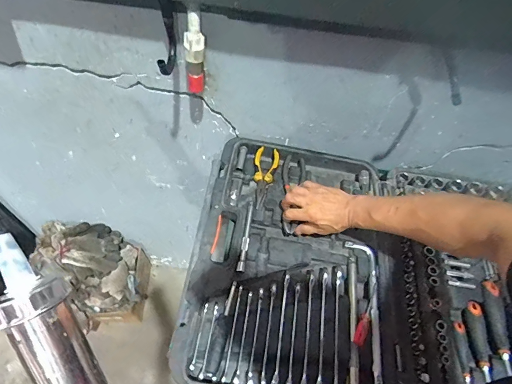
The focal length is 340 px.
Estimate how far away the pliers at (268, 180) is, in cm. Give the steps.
Edges: (264, 148), (255, 206)
Actual span across the view ~ 12.6 cm
Span in the image = sqrt((264 - 255)**2 + (206 - 148)**2) = 59 px
Distance from the camera = focal length * actual span / span in the image = 340 * 12.6 / 59 = 72.6 cm
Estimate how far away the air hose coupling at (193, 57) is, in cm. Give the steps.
Edges: (194, 10), (193, 93)
Actual span across the view ~ 14.9 cm
Span in the image = sqrt((194 - 193)**2 + (93 - 10)**2) = 83 px
Distance from the camera = focal length * actual span / span in the image = 340 * 14.9 / 83 = 61.0 cm
